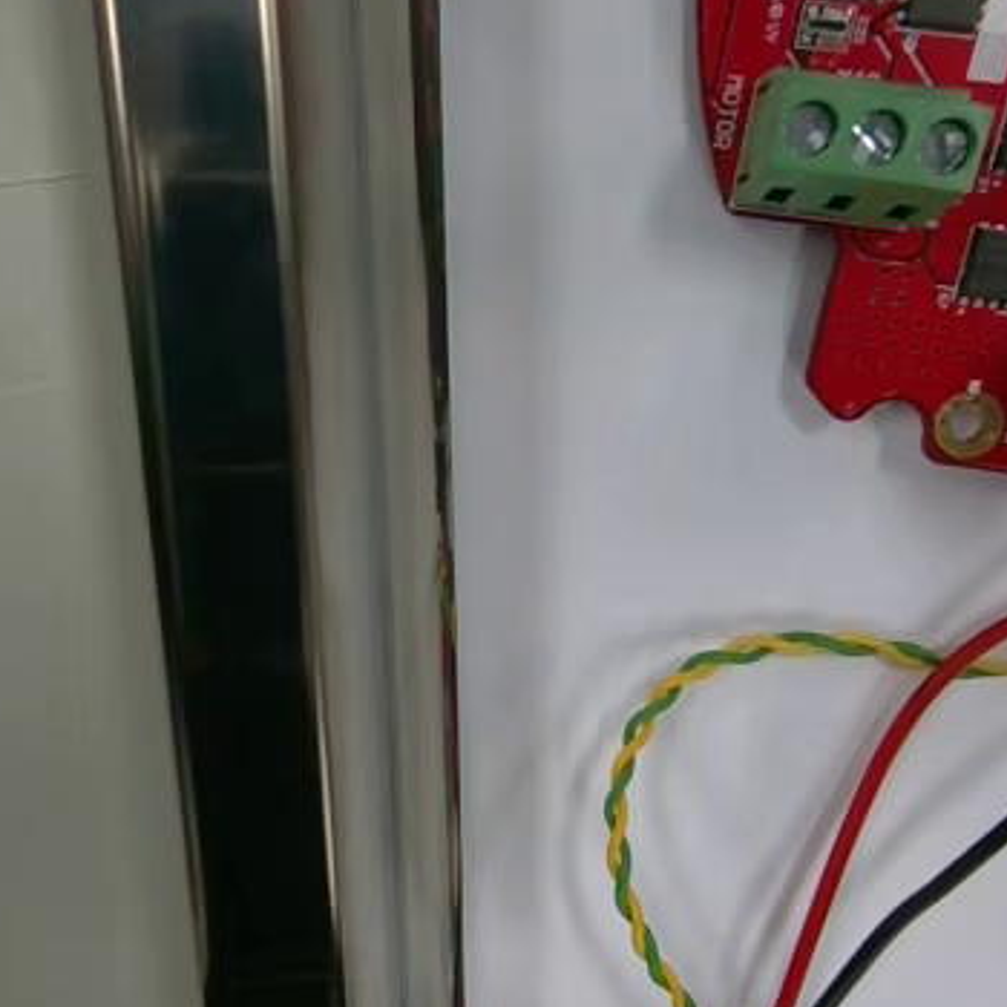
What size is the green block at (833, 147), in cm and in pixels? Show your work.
Real size ~ 1.8 cm
Edge pixels: (746, 134), (979, 170)
Size in the image = sqrt((979 - 746)**2 + (170 - 134)**2) = 236 px
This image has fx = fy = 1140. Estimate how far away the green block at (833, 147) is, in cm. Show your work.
Distance from the camera = focal length * real size / size in the image = 1140 * 1.8 / 236 = 8.7 cm
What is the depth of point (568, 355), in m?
0.105
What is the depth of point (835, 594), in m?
0.113
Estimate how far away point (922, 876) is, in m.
0.123
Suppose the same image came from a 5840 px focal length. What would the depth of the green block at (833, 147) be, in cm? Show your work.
Distance from the camera = focal length * real size / size in the image = 5840 * 1.8 / 236 = 44.5 cm
